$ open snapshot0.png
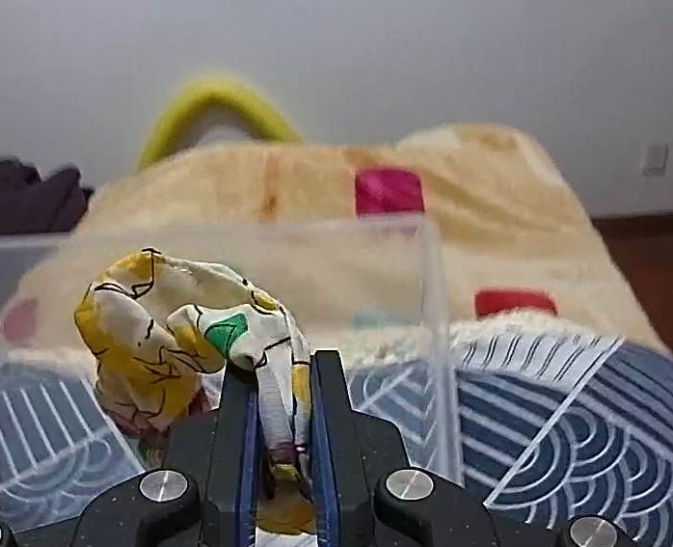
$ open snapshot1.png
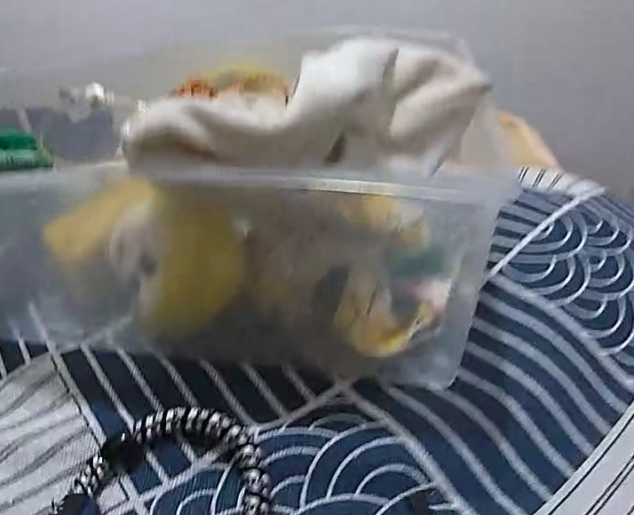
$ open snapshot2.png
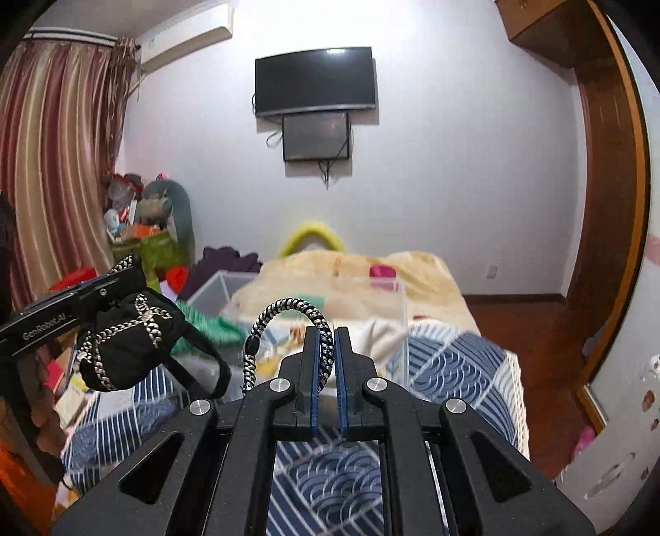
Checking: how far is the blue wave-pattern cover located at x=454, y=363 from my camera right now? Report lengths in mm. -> It's about 238 millimetres away.
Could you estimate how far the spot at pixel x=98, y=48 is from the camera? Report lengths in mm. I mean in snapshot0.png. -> Its depth is about 1400 millimetres.
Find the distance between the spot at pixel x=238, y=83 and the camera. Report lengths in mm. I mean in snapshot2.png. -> The camera is 1267 millimetres from the spot at pixel x=238, y=83.
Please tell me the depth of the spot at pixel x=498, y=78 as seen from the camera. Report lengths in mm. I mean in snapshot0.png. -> About 1479 millimetres from the camera.
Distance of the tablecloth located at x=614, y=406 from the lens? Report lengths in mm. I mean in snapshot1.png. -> About 148 millimetres.
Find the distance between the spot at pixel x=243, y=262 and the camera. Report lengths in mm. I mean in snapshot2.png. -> It's roughly 946 millimetres from the lens.
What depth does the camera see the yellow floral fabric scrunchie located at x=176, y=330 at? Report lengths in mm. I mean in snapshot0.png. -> Estimated at 125 millimetres.
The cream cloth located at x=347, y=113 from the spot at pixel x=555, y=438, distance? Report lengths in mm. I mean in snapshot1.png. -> Close to 105 millimetres.
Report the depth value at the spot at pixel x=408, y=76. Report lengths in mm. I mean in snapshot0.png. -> Close to 1476 millimetres.
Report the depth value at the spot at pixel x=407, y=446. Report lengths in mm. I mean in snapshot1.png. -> About 143 millimetres.
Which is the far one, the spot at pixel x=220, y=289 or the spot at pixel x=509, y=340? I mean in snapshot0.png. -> The spot at pixel x=509, y=340 is deeper.
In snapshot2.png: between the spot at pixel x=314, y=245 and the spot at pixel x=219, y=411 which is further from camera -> Farther: the spot at pixel x=314, y=245
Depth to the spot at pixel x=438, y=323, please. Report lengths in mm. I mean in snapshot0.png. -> It's about 192 millimetres away.
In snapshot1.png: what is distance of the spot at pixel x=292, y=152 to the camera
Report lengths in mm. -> The depth is 131 millimetres.
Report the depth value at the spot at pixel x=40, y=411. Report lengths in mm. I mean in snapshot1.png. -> 157 millimetres or so.
